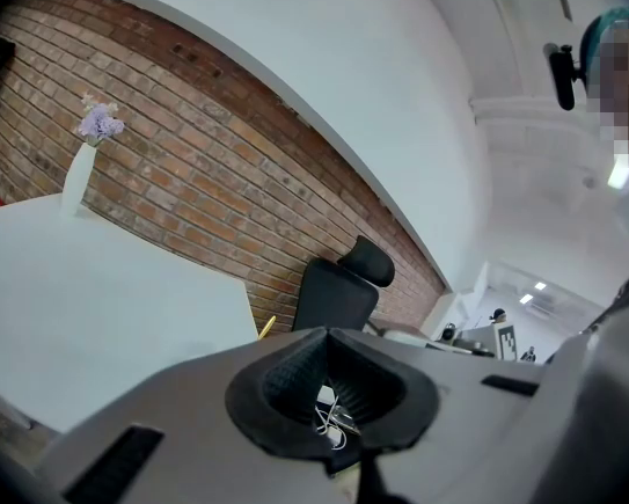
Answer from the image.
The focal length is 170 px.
**Question:** Compute the depth difference, the surface at 380,97 minus the surface at 309,107.
**Answer:** 0.083 m.

**Question:** The surface at 450,192 is how far from the surface at 387,282?
**Answer:** 0.948 m.

**Question:** What's the as-the-crow-flies distance from the surface at 380,97 to the surface at 309,107?
**Answer:** 0.358 m.

**Question:** How far from the camera would you say the surface at 450,192 is?
**Answer:** 1.106 m.

**Question:** Camera distance of the surface at 385,166?
**Answer:** 0.709 m.

